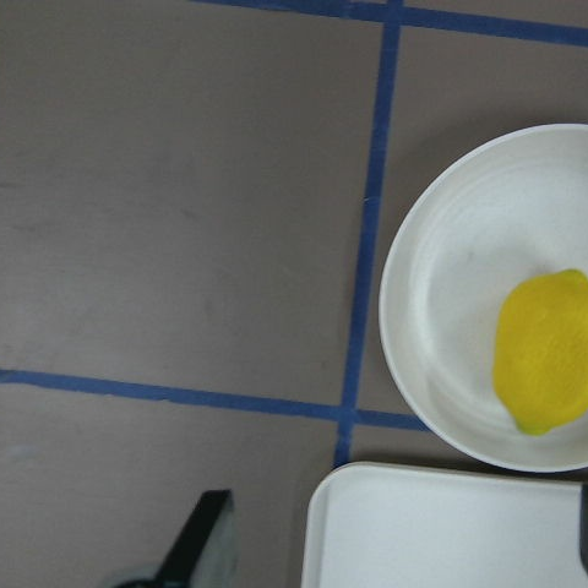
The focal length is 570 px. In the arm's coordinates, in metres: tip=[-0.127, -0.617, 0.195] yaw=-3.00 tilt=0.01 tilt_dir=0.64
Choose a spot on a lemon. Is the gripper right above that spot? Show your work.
Lemon: pixel (556, 325)
Where the gripper would land: (385, 359)
Gap right in the image ≈ 0.088 m
Gap up in the image ≈ 0.024 m
Image right, in the arm's axes = (cos(yaw), sin(yaw)) = (cos(-3.00), sin(-3.00)) = (-0.990, -0.141)
Image up, in the arm's axes = (-sin(yaw), cos(yaw)) = (0.141, -0.990)
Move = gap right × image right + gap up × image up = 0.088 × (-0.990, -0.141) + 0.024 × (0.141, -0.990) = (-0.084, -0.036) m
Target = tip + move = (-0.127, -0.617) + (-0.084, -0.036) = (-0.211, -0.653) m
Length of the move = √((-0.084)² + (-0.036)²) = 0.091 m
Lined up (within 0.02 m)? 0.091 ≥ 0.02, so no
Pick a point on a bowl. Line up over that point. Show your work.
Bowl: pixel (548, 199)
Where the gripper would land: (385, 359)
Gap right in the image ≈ 0.098 m
Gap up in the image ≈ 0.090 m
Image right, in the arm's axes = (cos(yaw), sin(yaw)) = (cos(-3.00), sin(-3.00)) = (-0.990, -0.141)
Image up, in the arm's axes = (-sin(yaw), cos(yaw)) = (0.141, -0.990)
Move = gap right × image right + gap up × image up = 0.098 × (-0.990, -0.141) + 0.090 × (0.141, -0.990) = (-0.084, -0.103) m
Target = tip + move = (-0.127, -0.617) + (-0.084, -0.103) = (-0.211, -0.720) m
Length of the move = √((-0.084)² + (-0.103)²) = 0.133 m
Lined up before the move (within 0.02 m)? 0.133 ≥ 0.02, so no
